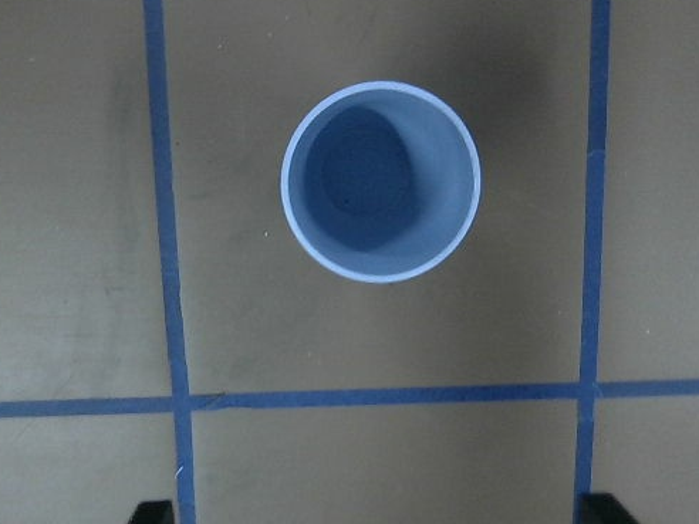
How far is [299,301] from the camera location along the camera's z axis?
0.372m

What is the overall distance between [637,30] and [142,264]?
0.294 m

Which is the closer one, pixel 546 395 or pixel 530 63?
pixel 530 63

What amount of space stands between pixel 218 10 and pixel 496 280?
0.687ft

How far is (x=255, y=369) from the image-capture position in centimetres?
37.7

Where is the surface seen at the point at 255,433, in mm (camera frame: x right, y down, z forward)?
(-55, 101, 383)

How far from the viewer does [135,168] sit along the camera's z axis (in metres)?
0.355

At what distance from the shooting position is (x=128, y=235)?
14.22 inches

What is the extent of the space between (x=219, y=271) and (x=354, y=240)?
0.088m

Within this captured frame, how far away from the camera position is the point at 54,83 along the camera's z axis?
13.62 inches

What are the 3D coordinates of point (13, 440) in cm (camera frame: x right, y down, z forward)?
(-19.7, 10.5, 37.7)

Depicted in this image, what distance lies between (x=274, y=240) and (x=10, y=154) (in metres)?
0.150

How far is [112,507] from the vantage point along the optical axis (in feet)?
1.269

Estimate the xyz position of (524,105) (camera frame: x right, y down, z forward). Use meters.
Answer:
(0.094, -0.084, 0.360)

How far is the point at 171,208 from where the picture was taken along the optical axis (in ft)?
1.181

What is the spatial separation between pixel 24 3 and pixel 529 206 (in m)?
0.289

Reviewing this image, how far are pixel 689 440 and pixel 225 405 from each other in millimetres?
274

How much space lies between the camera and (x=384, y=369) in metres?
0.381

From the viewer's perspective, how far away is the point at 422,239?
0.305 m

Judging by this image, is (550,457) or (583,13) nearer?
(583,13)

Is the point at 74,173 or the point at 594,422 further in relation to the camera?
the point at 594,422
